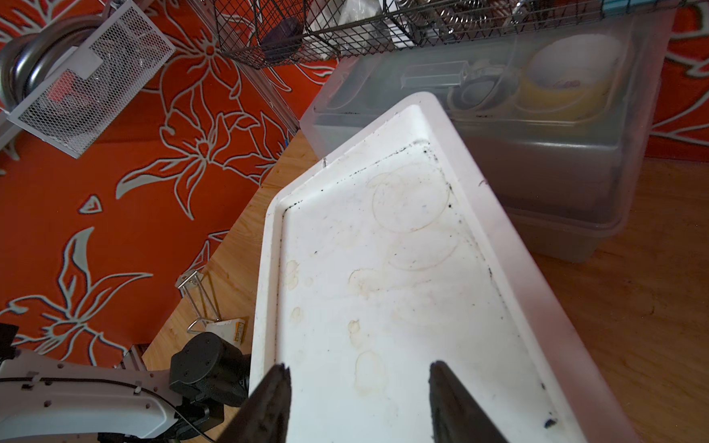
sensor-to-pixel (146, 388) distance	33.5 centimetres
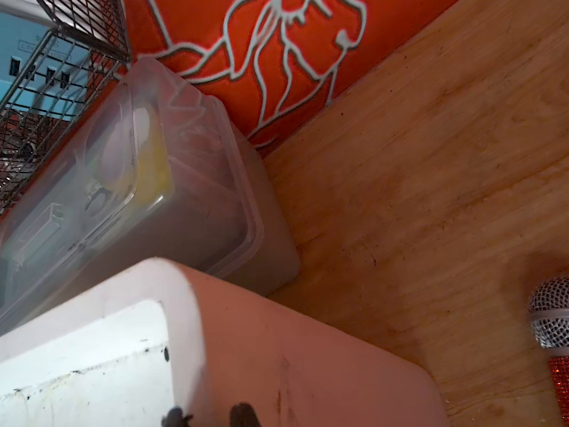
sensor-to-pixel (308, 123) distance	49.0 centimetres
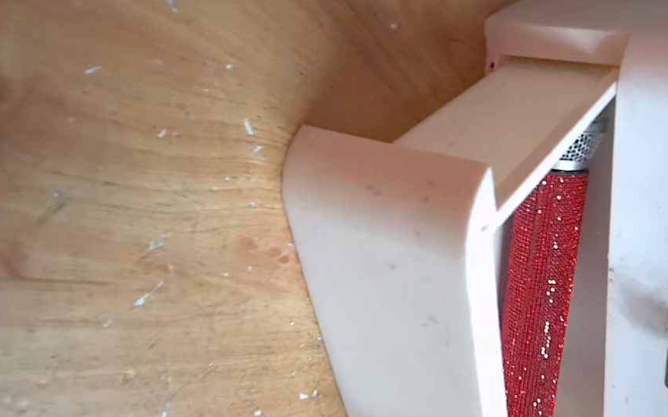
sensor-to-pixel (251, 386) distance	20.1 centimetres
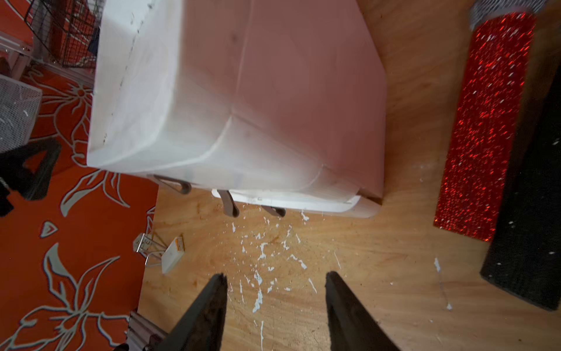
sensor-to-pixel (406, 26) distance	27.1 centimetres
